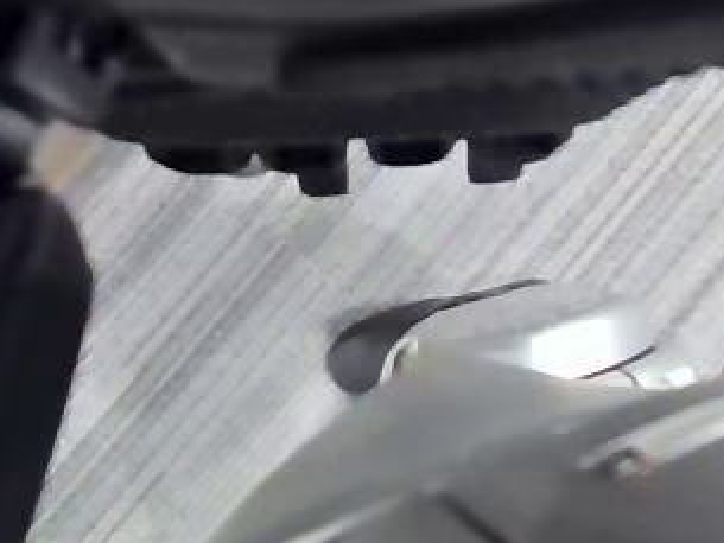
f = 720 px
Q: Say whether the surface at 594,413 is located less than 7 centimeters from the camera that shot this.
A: no
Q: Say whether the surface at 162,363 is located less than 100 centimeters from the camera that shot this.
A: yes
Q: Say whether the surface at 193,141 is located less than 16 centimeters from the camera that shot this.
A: yes
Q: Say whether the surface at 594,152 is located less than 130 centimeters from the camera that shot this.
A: yes
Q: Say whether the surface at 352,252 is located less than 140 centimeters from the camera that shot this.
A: yes
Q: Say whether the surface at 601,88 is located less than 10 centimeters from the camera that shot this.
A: yes
